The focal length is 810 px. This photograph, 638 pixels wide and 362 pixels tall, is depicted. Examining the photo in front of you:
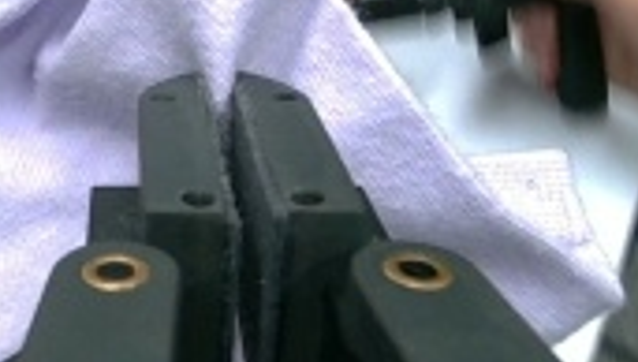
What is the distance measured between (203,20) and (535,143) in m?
0.35

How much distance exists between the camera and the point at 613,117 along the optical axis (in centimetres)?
46.6

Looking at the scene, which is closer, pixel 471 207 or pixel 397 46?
pixel 471 207

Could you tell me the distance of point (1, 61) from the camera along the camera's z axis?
0.14 metres

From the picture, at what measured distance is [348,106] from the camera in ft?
0.41

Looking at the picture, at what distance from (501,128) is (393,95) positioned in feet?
1.10

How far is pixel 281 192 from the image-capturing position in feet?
0.27

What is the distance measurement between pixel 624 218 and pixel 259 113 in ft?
1.13

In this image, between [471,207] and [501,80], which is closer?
[471,207]

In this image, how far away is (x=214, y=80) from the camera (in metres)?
0.11

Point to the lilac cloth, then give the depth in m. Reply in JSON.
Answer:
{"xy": [162, 1], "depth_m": 0.119}

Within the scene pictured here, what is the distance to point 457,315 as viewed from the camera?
70 mm

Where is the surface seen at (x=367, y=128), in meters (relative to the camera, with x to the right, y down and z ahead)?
(0.006, -0.008, 0.123)

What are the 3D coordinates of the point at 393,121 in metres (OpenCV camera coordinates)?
(0.010, -0.009, 0.122)

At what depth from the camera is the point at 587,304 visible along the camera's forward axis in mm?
138

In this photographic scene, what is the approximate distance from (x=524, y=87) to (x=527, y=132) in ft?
0.13

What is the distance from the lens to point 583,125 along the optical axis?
45.9 centimetres
